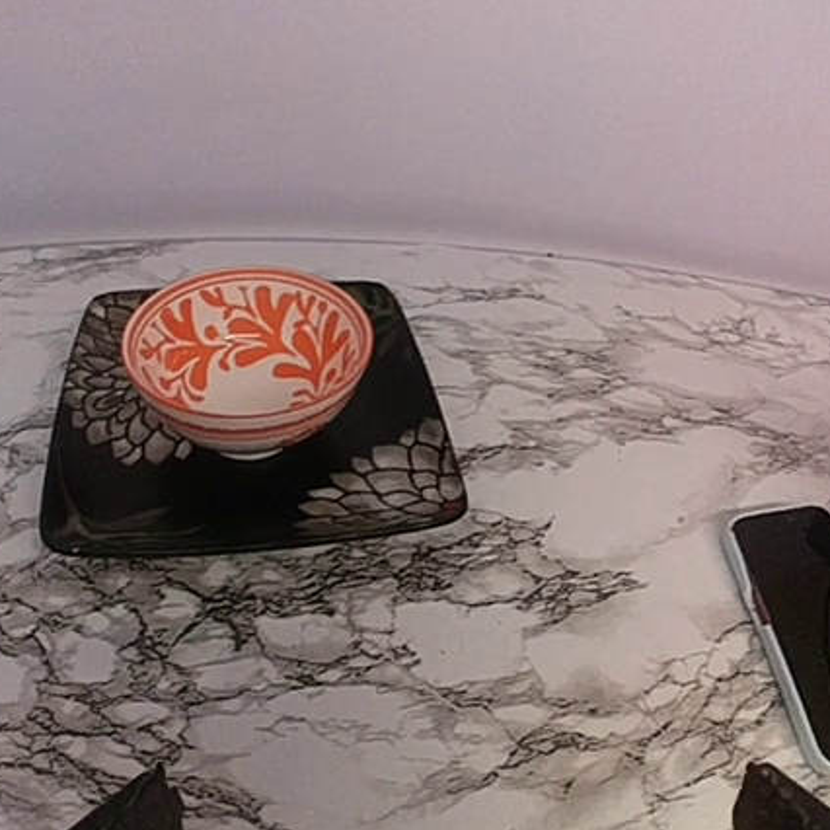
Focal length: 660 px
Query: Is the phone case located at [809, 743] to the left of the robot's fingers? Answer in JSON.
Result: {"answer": false}
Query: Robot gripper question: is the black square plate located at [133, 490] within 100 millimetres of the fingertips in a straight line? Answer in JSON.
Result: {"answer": false}
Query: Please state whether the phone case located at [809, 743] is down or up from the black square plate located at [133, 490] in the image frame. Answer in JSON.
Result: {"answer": "down"}
